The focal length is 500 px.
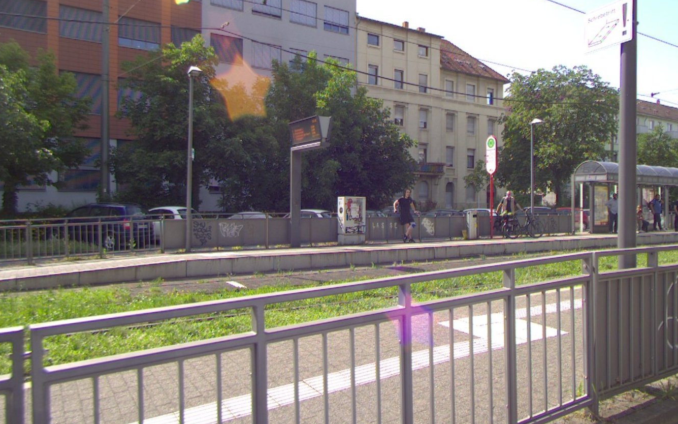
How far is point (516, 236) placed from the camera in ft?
54.4

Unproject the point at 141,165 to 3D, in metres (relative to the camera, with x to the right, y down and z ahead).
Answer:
(-9.20, -2.06, 23.43)

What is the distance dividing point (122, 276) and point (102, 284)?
102 cm

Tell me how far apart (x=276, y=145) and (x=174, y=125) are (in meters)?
6.62

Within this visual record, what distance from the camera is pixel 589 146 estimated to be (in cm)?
3884

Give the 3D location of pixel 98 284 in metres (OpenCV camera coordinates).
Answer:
(-4.25, 1.23, 8.96)

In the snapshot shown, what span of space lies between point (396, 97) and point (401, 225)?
1324 inches

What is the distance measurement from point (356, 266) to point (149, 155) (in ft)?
48.1

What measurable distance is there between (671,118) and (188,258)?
89.4m

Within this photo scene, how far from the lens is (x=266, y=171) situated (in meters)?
27.4

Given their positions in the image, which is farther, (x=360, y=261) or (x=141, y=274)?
(x=360, y=261)

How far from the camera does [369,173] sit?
97.1ft

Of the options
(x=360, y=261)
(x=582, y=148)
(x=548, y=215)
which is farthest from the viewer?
(x=582, y=148)

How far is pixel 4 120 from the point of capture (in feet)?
56.5

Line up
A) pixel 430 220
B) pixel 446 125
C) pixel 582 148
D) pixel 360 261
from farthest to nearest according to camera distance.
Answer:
1. pixel 446 125
2. pixel 582 148
3. pixel 430 220
4. pixel 360 261

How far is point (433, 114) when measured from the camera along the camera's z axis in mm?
50980

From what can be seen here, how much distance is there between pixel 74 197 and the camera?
3413cm

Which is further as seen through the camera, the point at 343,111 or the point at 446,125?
the point at 446,125

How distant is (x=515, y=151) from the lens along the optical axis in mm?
42248

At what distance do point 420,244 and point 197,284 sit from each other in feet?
22.8

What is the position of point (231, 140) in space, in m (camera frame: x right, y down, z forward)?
(-4.81, -3.10, 22.51)

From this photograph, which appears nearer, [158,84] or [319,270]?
[319,270]

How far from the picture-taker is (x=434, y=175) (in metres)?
50.8
